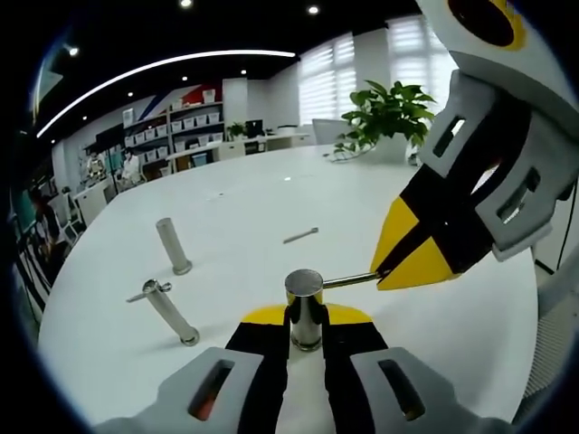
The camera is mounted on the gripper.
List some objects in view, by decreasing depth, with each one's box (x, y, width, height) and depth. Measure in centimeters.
white storage bin: [195, 115, 12, 11]; 399.2 cm
white storage bin: [203, 90, 12, 14]; 385.3 cm
white storage bin: [184, 118, 11, 11]; 383.7 cm
white storage bin: [145, 128, 11, 13]; 335.7 cm
white window blind: [299, 34, 57, 91]; 290.6 cm
green potted plant: [334, 80, 101, 76]; 61.4 cm

